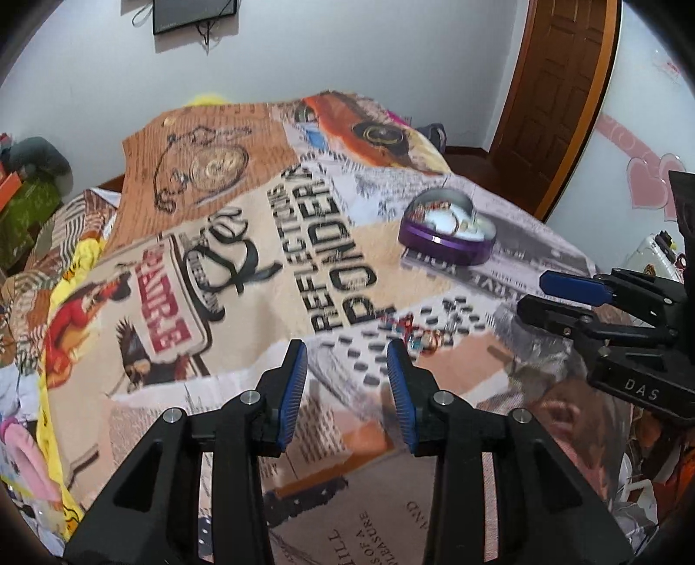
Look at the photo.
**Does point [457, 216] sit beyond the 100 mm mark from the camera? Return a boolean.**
True

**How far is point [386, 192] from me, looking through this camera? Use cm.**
Approx. 31.1 cm

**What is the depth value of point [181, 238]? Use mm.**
Approx. 346 mm

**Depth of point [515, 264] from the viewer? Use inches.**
Approx. 9.8 in

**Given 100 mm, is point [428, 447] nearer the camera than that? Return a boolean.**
True

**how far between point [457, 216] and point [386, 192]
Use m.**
Approx. 0.091 m

